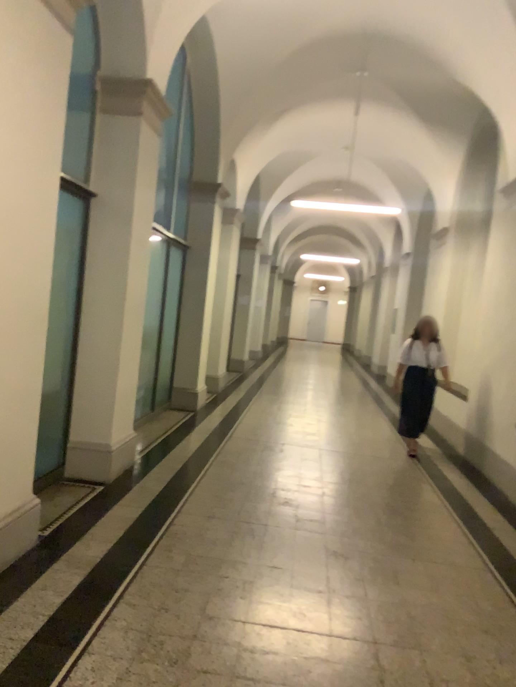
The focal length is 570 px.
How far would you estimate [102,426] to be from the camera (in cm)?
441

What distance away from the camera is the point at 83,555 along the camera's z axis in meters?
3.09

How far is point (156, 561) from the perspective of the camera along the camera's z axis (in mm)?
3107

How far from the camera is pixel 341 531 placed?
380cm

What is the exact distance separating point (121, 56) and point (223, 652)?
400 cm

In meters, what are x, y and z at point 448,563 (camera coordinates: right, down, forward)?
(1.17, 1.39, 3.45)

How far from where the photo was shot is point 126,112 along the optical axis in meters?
4.34

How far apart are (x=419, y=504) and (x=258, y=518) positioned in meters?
1.39

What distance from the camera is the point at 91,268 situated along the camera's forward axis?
434 cm

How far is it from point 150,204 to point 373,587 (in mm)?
3362

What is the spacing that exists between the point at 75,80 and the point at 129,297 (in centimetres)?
165

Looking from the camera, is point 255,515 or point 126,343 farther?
point 126,343

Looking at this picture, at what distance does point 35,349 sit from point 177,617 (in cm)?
151

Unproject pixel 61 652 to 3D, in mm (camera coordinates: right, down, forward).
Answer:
(-772, 1253, 2244)

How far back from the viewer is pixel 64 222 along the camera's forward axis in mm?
4273

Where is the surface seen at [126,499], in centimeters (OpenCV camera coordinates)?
(-91, 114, 396)

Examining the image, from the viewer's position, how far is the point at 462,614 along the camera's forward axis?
287 cm

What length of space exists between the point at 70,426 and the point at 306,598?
2.39m

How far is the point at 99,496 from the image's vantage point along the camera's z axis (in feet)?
13.1
